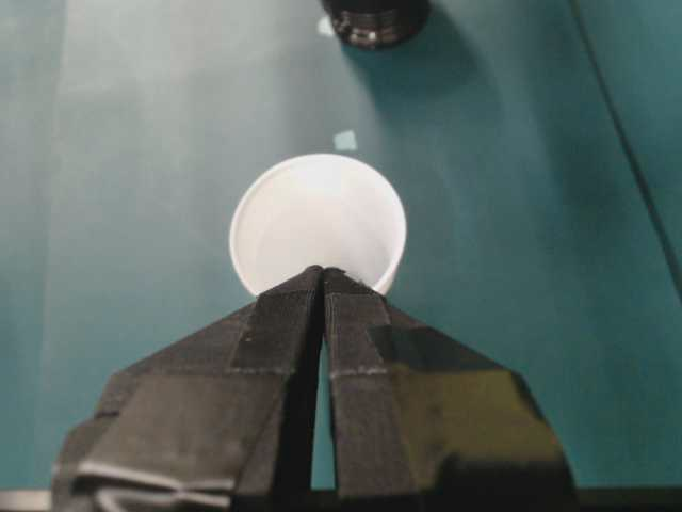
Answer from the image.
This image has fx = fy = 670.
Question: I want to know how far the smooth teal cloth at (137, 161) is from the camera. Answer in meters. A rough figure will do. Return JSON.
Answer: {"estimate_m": 0.41}

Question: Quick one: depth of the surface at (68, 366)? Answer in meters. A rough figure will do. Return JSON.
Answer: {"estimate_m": 0.36}

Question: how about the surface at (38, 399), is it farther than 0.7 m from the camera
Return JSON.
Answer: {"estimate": false}

